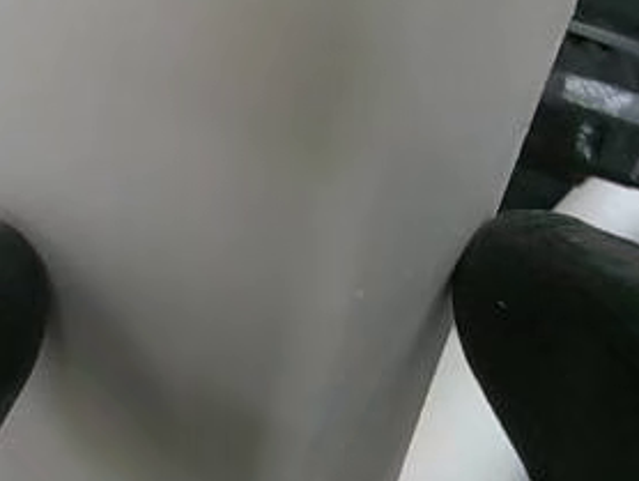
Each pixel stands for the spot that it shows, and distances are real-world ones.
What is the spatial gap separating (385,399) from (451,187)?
25 mm

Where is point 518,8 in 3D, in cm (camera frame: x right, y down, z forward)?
(1.6, -1.9, 7.7)

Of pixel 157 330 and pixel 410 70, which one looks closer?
pixel 410 70

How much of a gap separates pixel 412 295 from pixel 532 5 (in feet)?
0.09

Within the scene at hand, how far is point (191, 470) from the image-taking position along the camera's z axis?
0.10 meters

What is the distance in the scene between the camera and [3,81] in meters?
0.09

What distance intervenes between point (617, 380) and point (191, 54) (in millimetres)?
41

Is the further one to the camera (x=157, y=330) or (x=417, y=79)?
(x=157, y=330)

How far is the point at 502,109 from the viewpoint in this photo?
3.38 inches

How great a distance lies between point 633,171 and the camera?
194 mm

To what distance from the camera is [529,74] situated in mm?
87

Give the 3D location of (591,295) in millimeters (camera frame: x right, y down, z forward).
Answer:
(21, 4, 79)

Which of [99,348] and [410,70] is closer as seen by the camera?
[410,70]

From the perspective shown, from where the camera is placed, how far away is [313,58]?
66mm

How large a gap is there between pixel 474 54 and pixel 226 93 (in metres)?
0.02

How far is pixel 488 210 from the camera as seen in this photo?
0.10 metres

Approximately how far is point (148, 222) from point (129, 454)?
34mm

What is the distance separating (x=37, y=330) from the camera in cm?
9.3

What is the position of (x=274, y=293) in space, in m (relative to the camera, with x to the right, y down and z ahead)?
(-0.004, 0.005, 0.081)

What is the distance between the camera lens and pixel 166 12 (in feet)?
0.23
